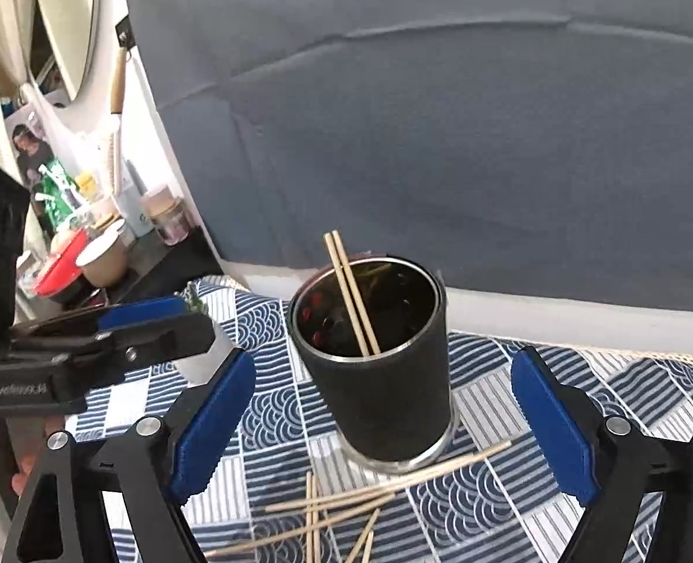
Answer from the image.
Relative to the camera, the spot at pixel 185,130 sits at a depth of 0.48 m.
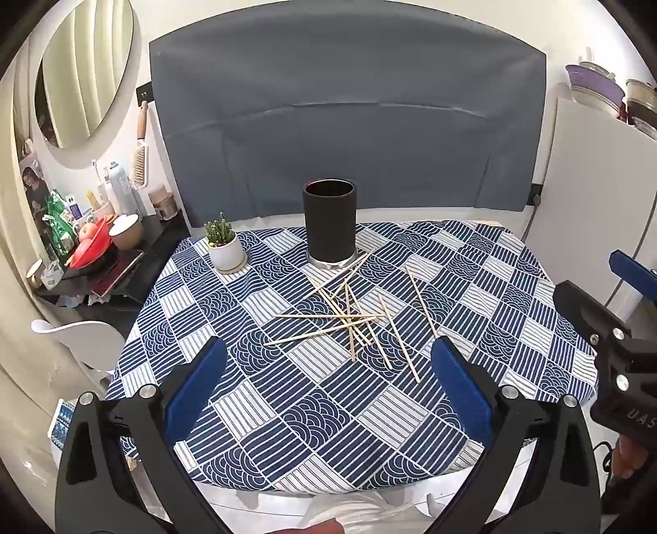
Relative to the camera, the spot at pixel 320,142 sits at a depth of 0.59 m.
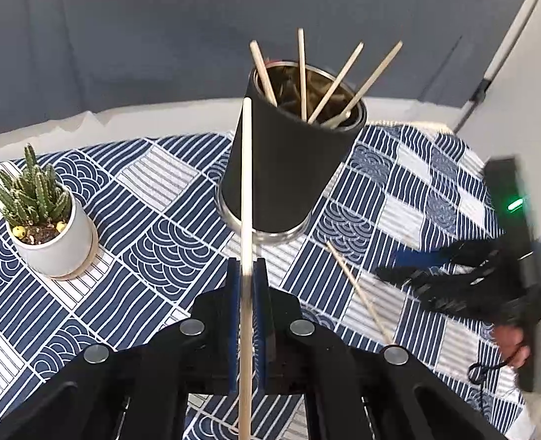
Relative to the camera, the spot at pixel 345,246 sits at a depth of 0.37 m.
